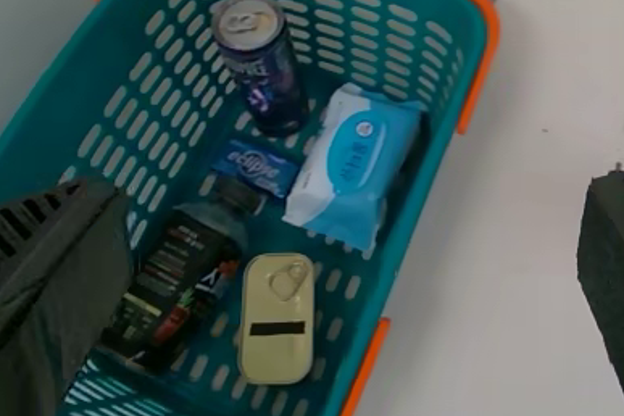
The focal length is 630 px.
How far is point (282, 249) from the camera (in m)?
0.559
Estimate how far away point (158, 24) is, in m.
0.482
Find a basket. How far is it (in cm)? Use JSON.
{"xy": [437, 8], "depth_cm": 48.2}
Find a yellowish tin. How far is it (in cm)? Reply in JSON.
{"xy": [279, 318], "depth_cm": 49.1}
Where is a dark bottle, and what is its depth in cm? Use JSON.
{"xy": [183, 273], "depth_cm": 48.6}
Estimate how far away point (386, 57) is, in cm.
56.4
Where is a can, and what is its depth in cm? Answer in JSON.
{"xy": [263, 68], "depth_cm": 49.1}
